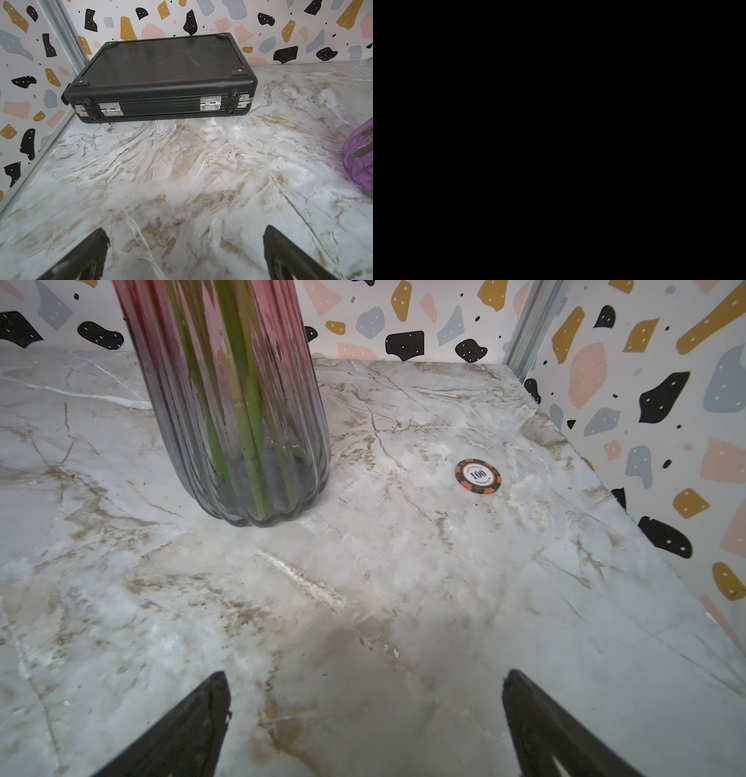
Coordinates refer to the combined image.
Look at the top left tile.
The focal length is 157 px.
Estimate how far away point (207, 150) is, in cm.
23.2
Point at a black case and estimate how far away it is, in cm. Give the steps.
Location: (157, 77)
Opposite edges: (72, 82), (254, 73)
Size in pixels = sqrt((254 - 72)^2 + (82 - 73)^2) = 182 px
True size ≈ 30.3 cm
Distance = focal length * true size / size in pixels = 157 * 30.3 / 182 = 26.1 cm
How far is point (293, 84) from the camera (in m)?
0.33
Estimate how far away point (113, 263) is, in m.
0.15
